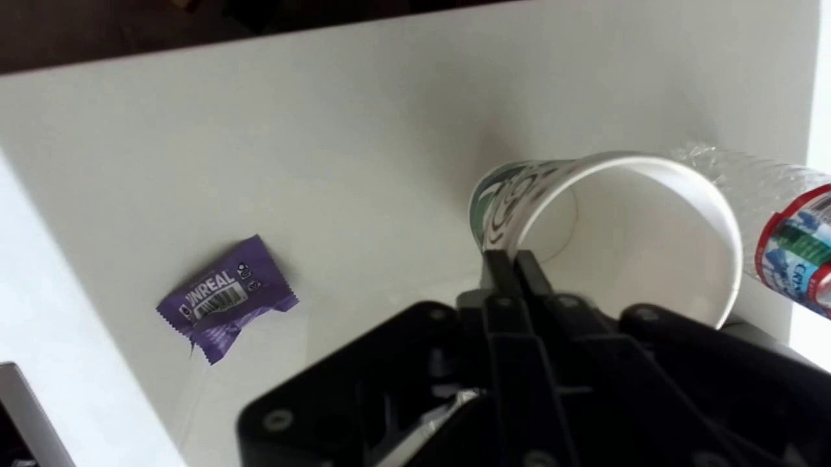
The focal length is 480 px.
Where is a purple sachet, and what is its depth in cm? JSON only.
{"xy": [241, 289], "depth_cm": 27.8}
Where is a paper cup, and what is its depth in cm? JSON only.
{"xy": [621, 219], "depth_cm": 22.2}
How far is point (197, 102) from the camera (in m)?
0.250
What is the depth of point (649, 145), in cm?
31.5
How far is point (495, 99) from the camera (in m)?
0.283
